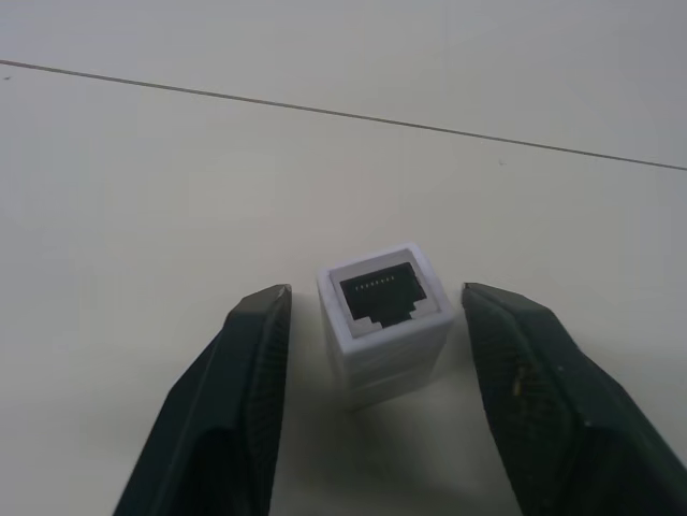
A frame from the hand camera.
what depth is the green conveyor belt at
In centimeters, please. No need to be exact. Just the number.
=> No green conveyor belt visible
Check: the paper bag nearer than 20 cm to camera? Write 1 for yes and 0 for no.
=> Not in view
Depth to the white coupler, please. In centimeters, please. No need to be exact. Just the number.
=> 9
